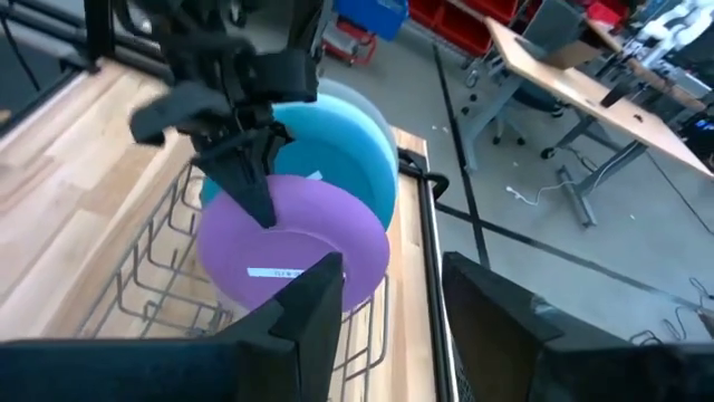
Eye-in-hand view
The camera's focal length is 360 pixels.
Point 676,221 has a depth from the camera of 143.6 inches.
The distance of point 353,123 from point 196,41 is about 8.9 inches.
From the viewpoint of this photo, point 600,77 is 113.8 inches away.
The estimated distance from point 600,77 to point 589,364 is 141.5 inches.
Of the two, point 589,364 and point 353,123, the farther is point 353,123.
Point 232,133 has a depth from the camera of 10.6 inches.
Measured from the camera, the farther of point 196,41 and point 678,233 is point 678,233.
